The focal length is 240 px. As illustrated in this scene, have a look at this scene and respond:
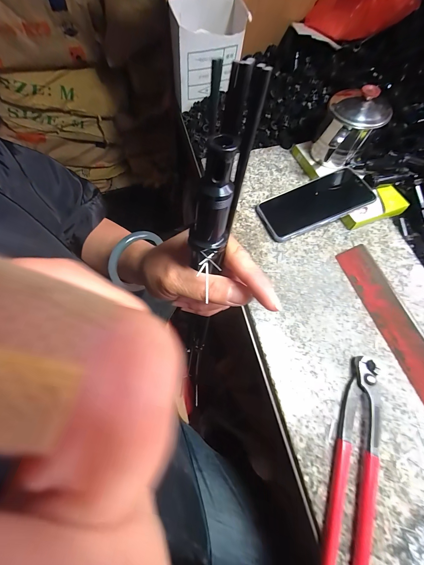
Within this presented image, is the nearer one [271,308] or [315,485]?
[271,308]

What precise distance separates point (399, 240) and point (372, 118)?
17.8cm

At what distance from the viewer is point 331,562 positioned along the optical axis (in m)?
0.251

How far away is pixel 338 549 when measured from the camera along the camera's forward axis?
0.858 feet

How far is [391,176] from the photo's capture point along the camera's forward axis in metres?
0.373

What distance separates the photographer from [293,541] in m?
0.409

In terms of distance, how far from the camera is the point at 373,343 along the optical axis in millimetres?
329

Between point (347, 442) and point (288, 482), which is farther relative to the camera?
point (288, 482)

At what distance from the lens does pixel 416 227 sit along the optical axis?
1.302 ft

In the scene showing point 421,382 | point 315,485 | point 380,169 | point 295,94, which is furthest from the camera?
point 295,94

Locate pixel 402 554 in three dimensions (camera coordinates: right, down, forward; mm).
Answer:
(172, 244, 265)

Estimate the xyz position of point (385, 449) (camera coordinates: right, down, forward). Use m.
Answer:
(0.180, 0.170, 0.292)

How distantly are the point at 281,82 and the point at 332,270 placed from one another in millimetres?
388

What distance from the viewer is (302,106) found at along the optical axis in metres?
0.436

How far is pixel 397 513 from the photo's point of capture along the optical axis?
0.274 m

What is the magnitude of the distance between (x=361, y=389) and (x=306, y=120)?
42.8 cm

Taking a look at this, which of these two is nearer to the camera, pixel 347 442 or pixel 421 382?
pixel 347 442

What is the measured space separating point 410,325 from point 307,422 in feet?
0.545

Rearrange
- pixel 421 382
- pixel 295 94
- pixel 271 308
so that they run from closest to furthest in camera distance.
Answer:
pixel 271 308
pixel 421 382
pixel 295 94

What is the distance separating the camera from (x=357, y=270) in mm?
348

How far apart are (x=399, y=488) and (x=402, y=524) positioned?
2.7 centimetres

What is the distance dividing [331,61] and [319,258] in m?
0.369

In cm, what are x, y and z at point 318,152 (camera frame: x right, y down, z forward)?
(17.5, -22.3, 39.9)
